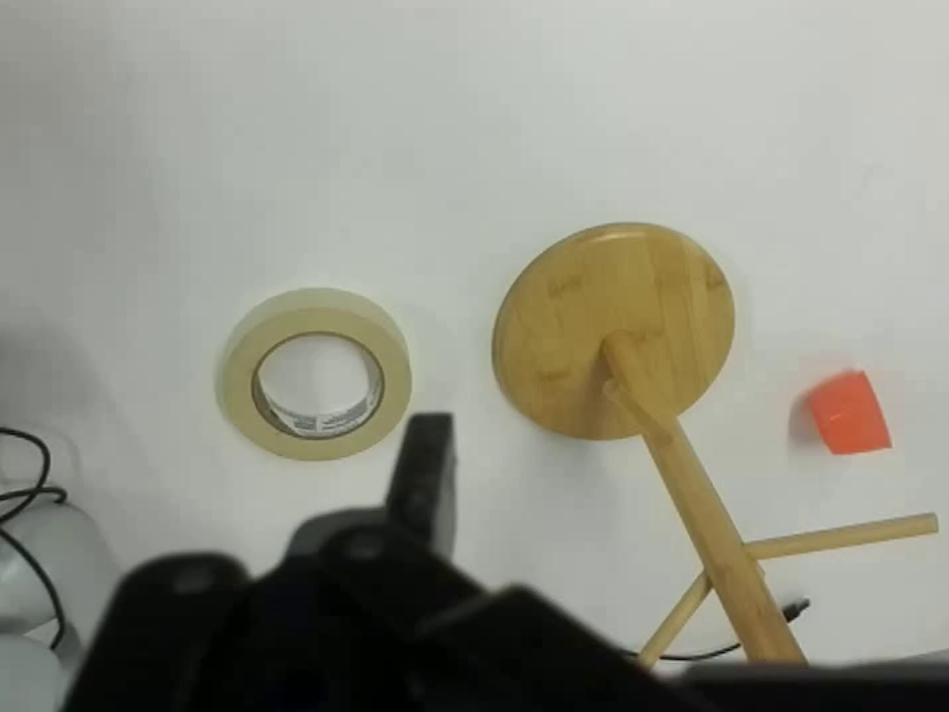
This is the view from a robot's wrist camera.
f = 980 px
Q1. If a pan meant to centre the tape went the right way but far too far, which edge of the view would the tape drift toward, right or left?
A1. Right

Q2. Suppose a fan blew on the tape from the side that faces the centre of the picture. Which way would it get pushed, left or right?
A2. Left

